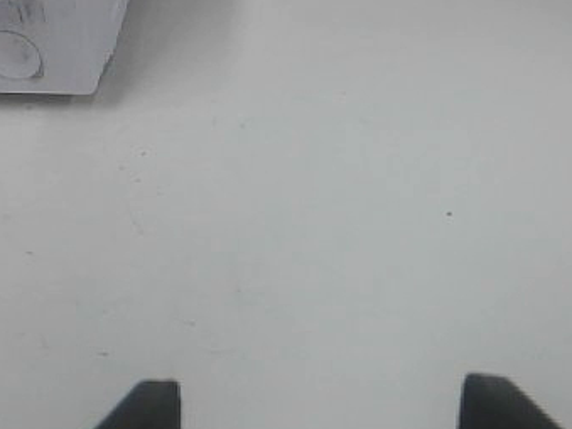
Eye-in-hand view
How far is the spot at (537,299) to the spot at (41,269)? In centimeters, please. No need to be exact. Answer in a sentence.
The direct distance between the spot at (537,299) and the spot at (41,269) works out to 27 centimeters.
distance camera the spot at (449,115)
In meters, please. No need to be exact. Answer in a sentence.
The range from the camera to the spot at (449,115) is 0.55 meters.
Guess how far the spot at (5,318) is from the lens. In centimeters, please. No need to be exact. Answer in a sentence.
In this image, the depth of the spot at (5,318) is roughly 44 centimeters.
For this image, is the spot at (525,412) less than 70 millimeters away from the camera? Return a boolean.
false
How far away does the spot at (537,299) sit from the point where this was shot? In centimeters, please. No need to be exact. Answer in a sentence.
From the viewpoint of this photo, the spot at (537,299) is 45 centimeters away.
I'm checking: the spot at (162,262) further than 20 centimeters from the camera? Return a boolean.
true
